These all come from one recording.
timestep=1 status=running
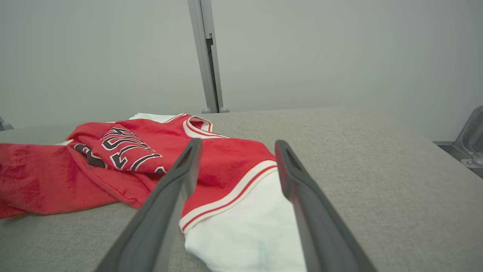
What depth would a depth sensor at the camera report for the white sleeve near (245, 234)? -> about 0.169 m
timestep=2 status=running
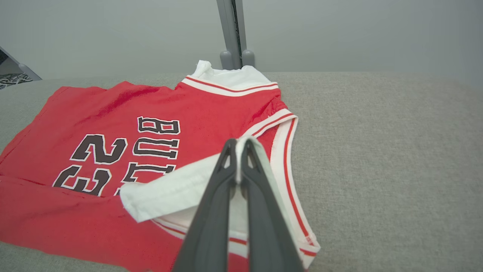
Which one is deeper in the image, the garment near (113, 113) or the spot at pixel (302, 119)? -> the garment near (113, 113)
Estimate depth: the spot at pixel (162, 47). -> about 0.595 m
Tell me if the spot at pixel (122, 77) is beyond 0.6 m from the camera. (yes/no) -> no
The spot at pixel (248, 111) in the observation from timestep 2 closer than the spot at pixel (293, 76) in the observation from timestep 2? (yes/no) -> yes
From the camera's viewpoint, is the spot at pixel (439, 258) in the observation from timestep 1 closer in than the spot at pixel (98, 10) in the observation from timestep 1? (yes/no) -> yes
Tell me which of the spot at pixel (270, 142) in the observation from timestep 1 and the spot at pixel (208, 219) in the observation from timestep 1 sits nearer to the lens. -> the spot at pixel (208, 219) in the observation from timestep 1
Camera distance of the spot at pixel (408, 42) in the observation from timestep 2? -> about 0.454 m
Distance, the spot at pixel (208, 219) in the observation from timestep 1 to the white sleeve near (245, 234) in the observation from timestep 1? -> about 0.037 m
